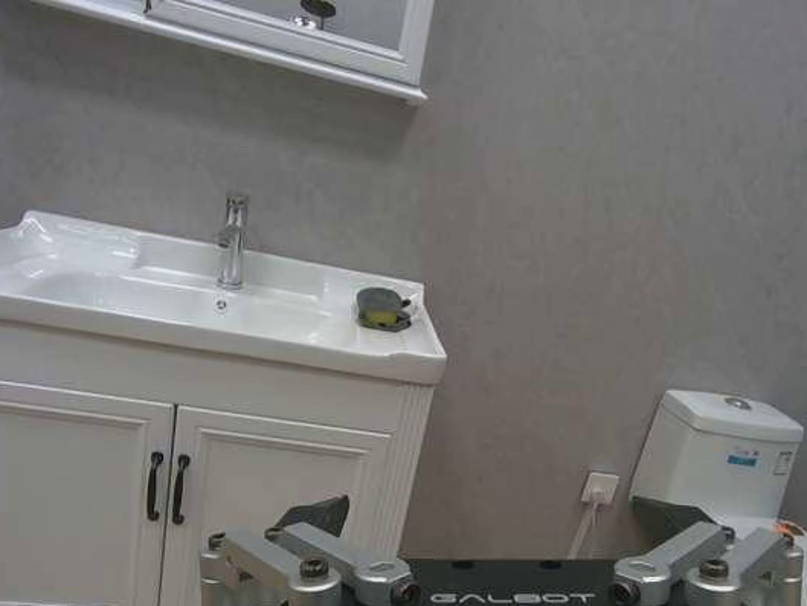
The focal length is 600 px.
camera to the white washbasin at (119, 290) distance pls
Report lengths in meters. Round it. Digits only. 1.13
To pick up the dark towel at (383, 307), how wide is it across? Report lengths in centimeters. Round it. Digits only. 10
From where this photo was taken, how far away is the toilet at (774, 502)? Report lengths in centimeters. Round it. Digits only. 148
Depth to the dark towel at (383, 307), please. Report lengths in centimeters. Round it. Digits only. 117
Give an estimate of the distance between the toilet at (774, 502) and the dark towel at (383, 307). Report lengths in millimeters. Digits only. 1090
